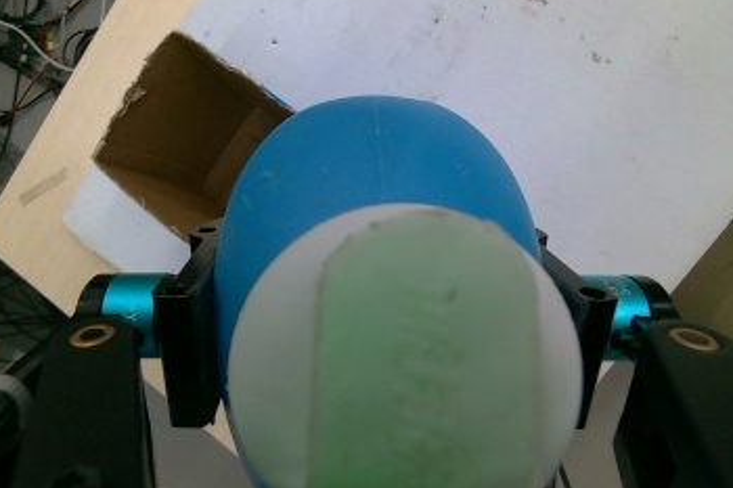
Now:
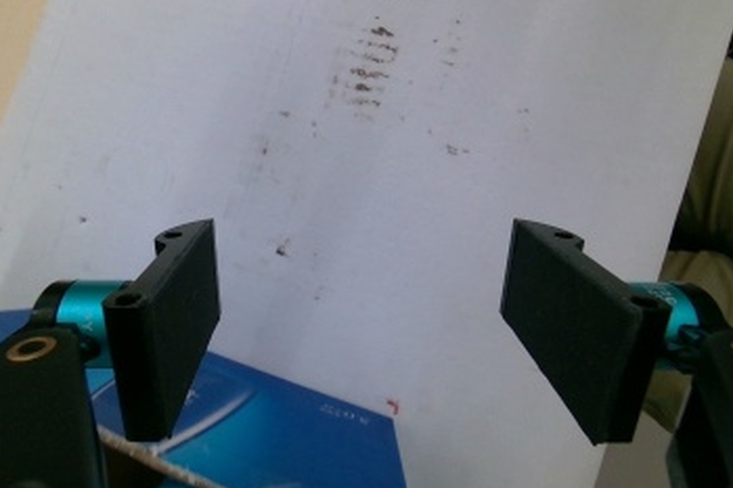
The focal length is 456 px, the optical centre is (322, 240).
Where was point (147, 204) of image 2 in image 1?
[329, 41]
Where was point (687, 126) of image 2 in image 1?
out of view
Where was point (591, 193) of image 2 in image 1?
[707, 124]
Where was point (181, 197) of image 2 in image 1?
[357, 42]
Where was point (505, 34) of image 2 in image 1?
out of view
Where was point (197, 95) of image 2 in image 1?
out of view
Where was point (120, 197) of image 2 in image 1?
[308, 30]
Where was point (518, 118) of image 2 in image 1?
[665, 43]
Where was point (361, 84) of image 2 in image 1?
out of view
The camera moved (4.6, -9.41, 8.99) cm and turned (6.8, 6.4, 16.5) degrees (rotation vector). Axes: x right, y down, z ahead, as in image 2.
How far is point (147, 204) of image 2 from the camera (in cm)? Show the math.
In image 1: (329, 41)
Lens distortion: small
With the camera's turn undone = (329, 41) rotated by (-6.8, -6.4, -16.5) degrees = (232, 113)
Parallax in y = 113 - 204 = -91 px
Pixels from centre = 113 - 240 = -127 px
Depth = (focal length * move down - pixels from centre * move ahead) / parallax = (456 * (-9.41) - (-127) * 8.99) / (-91) = (-4290.96 - (-1141.73)) / (-91) = -3149.23 / (-91) = 34.6 cm
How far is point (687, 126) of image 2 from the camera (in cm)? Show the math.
In image 1: out of view, so can't triangulate
Estimated depth: about 31.9 cm
